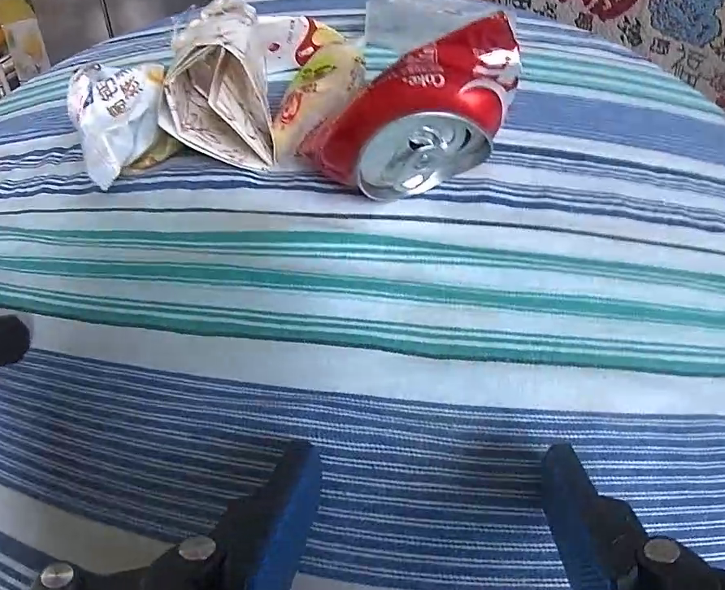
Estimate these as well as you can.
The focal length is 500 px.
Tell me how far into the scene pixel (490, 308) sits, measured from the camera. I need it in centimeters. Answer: 15.9 centimeters
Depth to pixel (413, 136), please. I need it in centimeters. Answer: 16.8 centimeters
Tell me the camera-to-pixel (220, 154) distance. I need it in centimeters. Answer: 20.8 centimeters
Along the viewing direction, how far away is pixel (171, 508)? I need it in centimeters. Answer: 12.2 centimeters
